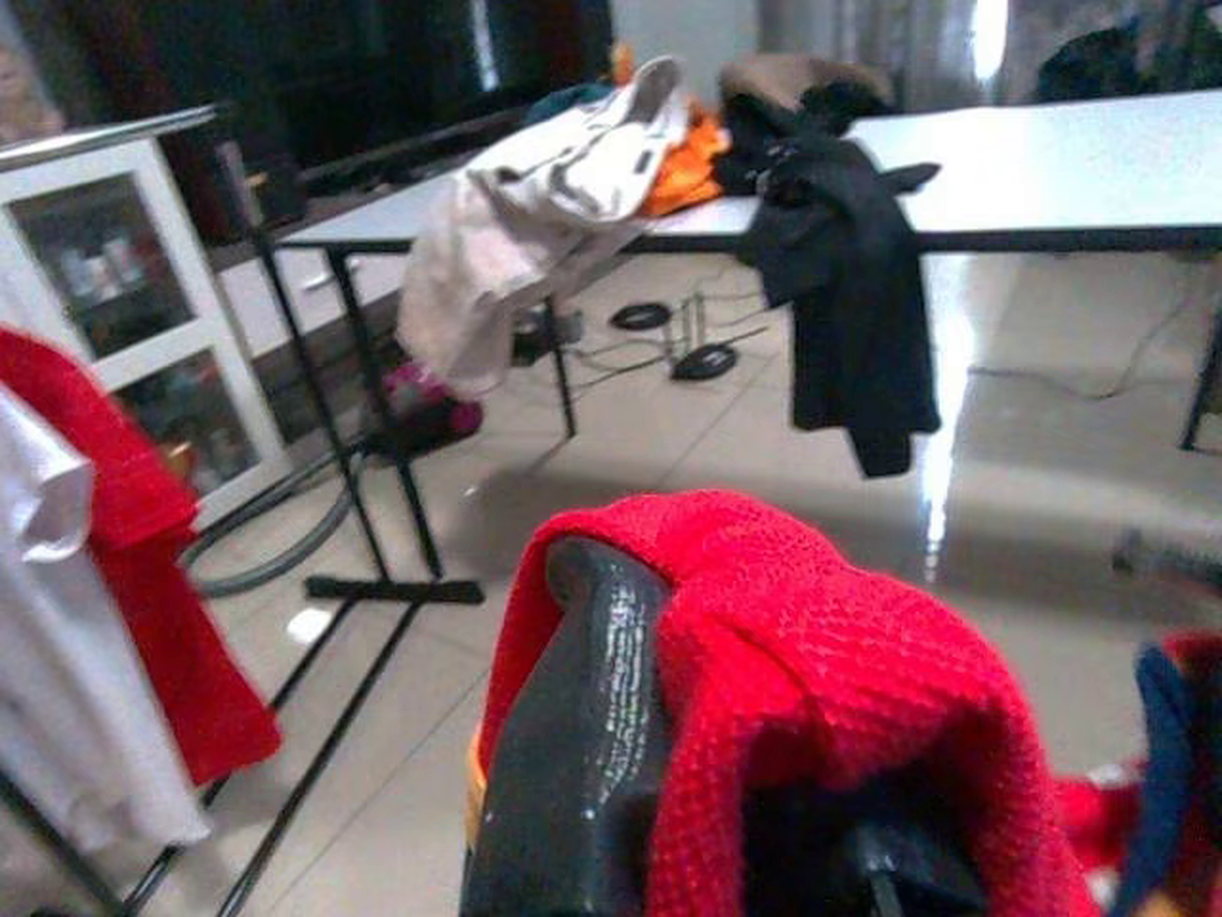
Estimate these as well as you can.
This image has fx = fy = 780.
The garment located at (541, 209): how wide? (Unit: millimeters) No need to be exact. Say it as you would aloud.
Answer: one hundred eighty-eight millimetres
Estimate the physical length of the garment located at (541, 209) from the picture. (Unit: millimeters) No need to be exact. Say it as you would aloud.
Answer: five hundred six millimetres
